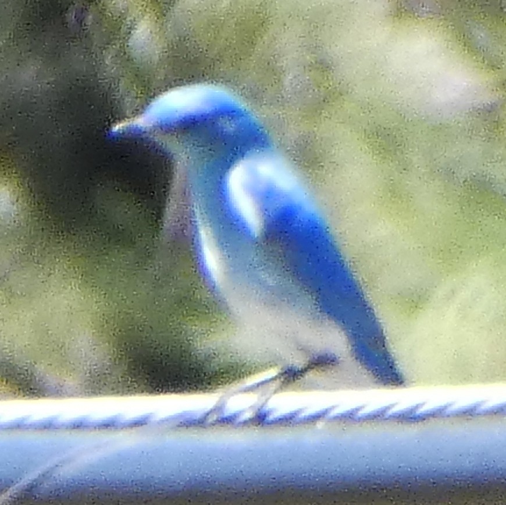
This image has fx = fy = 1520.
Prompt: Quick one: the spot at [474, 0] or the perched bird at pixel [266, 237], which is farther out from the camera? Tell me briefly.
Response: Probably the spot at [474, 0].

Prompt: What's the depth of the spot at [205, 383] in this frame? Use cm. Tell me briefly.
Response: About 66.8 centimeters from the camera.

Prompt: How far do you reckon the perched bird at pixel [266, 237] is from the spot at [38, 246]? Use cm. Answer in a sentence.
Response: I get 19.1 centimeters.

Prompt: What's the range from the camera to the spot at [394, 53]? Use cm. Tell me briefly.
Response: About 73.5 centimeters.

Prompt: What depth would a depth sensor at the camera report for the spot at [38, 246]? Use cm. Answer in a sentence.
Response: Its depth is about 70.1 centimeters.

